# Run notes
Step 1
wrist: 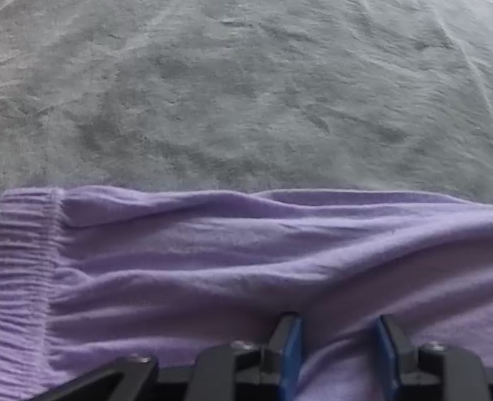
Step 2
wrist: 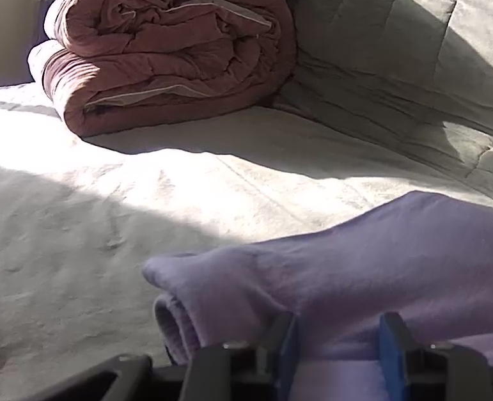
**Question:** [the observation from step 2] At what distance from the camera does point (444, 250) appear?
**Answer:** about 196 mm

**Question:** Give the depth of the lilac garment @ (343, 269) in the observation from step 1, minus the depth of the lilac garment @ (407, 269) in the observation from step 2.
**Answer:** -32 mm

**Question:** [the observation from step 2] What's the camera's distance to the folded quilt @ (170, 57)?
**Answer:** about 917 mm

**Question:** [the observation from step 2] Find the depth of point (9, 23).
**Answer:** about 2088 mm

